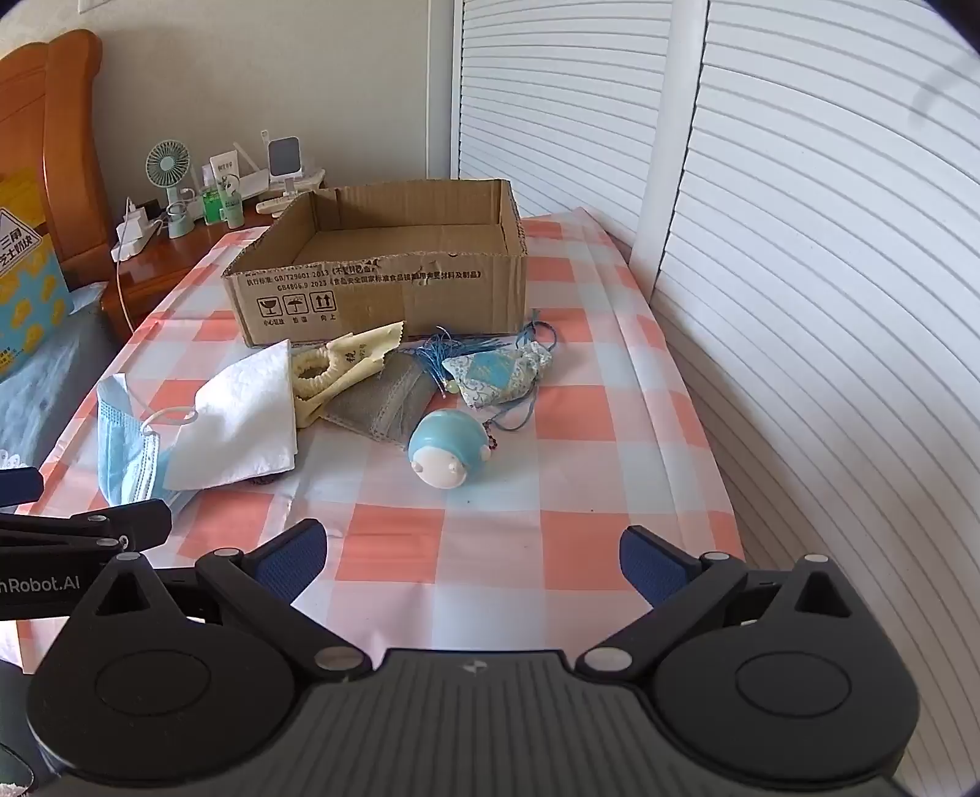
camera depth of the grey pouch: 31.3 cm
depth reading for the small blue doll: 25.4 cm
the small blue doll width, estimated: 4.6 cm
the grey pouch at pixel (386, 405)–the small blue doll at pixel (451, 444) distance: 8.0 cm
